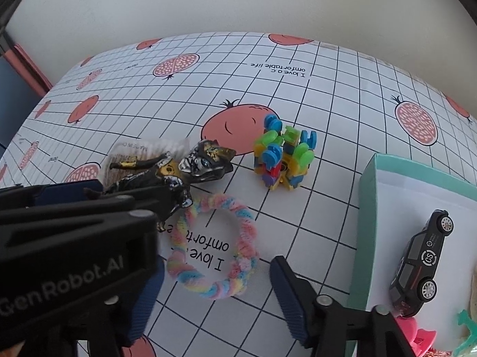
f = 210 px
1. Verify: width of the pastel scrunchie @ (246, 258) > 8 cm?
no
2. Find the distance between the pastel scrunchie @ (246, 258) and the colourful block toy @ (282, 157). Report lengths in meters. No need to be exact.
0.06 m
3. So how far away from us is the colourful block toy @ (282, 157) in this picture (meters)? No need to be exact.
0.12 m
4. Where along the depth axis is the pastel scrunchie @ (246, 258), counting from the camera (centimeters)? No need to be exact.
12 cm
